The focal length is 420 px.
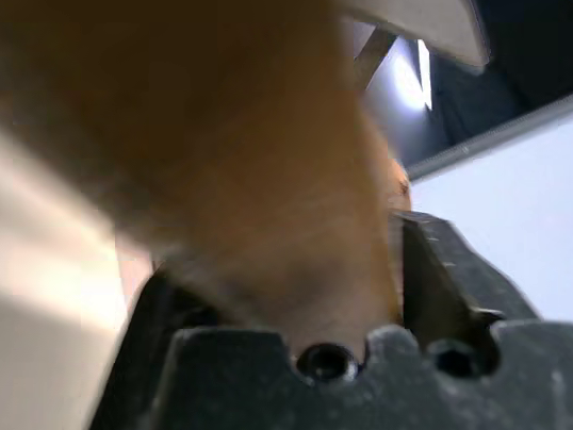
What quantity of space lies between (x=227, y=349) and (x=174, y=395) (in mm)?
10

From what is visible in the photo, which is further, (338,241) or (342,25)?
(338,241)

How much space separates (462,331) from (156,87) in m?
0.06

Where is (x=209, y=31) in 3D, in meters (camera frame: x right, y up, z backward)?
(-0.011, 0.026, -0.059)

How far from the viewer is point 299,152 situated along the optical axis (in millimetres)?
71

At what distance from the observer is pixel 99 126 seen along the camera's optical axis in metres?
0.06

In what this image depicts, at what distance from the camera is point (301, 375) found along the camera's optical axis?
0.06m

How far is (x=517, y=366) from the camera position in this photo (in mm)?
59

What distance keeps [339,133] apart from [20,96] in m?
0.05

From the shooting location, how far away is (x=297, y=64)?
6.3 centimetres

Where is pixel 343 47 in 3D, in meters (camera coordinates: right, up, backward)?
(0.008, 0.025, -0.062)

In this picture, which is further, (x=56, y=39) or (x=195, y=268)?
(x=195, y=268)

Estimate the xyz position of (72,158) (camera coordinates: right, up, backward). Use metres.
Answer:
(-0.033, 0.009, -0.065)

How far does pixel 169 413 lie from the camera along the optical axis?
0.06 m

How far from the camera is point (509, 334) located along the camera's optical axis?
0.198ft

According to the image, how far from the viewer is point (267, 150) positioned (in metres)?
0.07

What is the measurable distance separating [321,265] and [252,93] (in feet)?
0.14

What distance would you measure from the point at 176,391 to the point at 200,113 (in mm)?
42

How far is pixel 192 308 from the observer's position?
0.273ft
